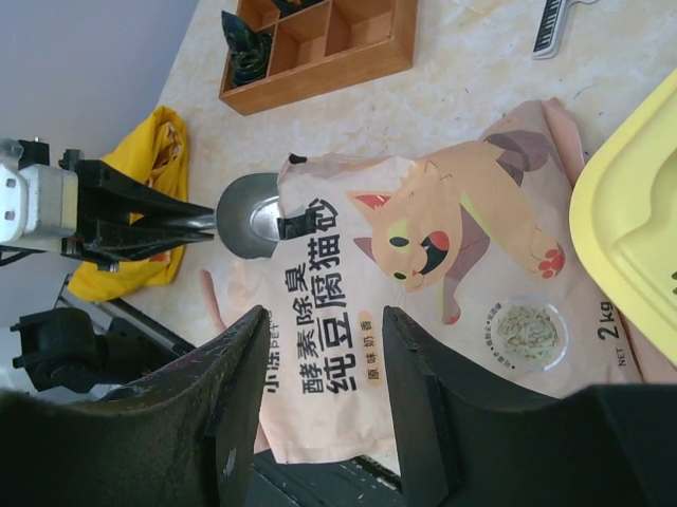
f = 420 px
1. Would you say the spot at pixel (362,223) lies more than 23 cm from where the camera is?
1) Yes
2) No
1
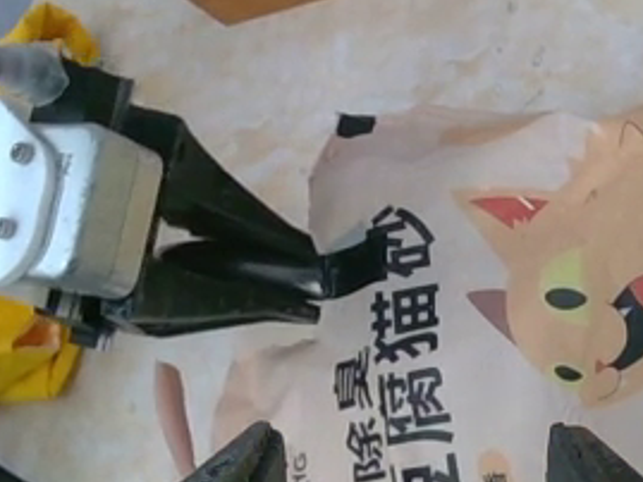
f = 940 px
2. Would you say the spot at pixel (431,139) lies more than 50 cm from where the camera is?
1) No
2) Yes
1
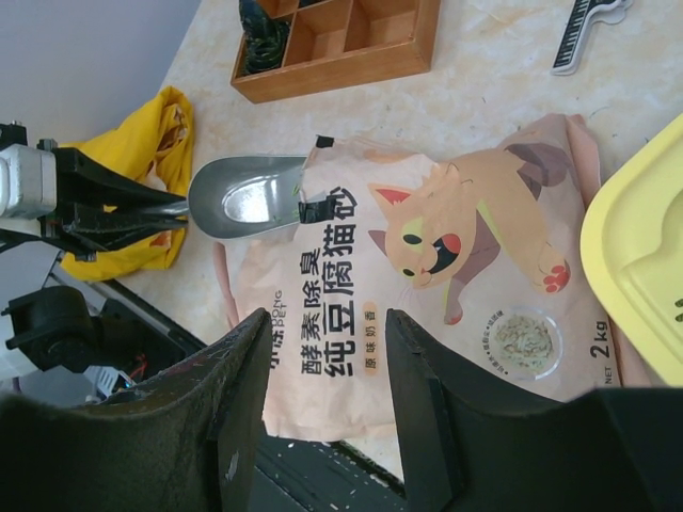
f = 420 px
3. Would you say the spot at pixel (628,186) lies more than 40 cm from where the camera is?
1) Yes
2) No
2
